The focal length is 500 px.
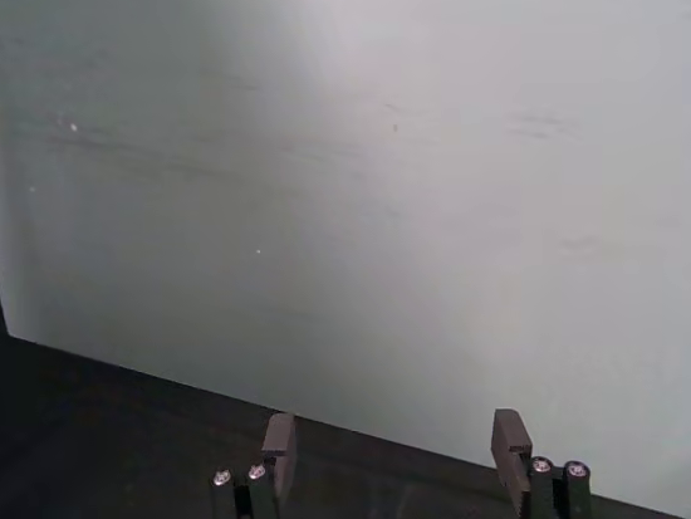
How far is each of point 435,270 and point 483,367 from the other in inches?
6.25

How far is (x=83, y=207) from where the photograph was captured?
0.806 meters

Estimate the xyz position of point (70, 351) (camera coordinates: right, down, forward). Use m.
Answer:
(-0.496, 0.166, 0.907)

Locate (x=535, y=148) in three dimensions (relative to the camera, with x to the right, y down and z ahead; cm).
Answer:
(23.6, -13.7, 60.2)

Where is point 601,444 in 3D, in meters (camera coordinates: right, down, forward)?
(0.363, 0.262, 0.693)

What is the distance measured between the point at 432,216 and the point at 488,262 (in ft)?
0.315

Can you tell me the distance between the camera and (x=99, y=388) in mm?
446

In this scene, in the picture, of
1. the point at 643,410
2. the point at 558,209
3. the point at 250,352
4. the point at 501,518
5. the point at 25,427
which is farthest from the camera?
the point at 250,352

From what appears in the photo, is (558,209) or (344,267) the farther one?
(344,267)

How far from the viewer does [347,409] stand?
78.7 centimetres

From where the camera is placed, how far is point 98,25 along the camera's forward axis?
2.325 ft

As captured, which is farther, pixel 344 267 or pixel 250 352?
pixel 250 352

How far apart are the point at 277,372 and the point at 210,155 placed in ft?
1.159

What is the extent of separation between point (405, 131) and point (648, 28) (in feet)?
0.973

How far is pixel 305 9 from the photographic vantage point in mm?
626

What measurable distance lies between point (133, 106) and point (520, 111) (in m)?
0.547

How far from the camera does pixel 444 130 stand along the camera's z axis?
625 mm

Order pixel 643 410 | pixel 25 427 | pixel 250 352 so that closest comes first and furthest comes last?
1. pixel 25 427
2. pixel 643 410
3. pixel 250 352

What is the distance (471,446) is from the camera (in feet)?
2.459

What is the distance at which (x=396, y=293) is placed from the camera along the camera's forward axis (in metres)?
0.708

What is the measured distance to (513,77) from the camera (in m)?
0.584

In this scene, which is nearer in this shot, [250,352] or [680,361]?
[680,361]

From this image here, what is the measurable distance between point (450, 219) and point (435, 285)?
9.7 centimetres
